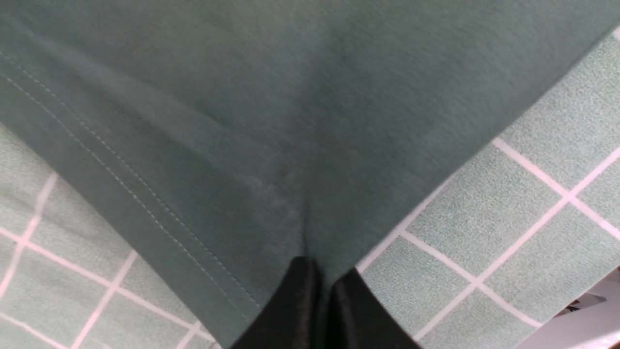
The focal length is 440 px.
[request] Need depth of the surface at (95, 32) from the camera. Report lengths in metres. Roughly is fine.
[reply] roughly 0.14 metres
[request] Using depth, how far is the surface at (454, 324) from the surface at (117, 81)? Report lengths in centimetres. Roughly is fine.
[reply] roughly 16 centimetres
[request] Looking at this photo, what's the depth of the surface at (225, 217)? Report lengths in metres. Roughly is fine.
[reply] roughly 0.17 metres
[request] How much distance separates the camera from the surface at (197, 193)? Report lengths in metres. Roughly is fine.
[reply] roughly 0.17 metres
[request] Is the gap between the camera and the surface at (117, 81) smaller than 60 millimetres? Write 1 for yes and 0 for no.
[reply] 0
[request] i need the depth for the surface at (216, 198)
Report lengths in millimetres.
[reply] roughly 165 millimetres
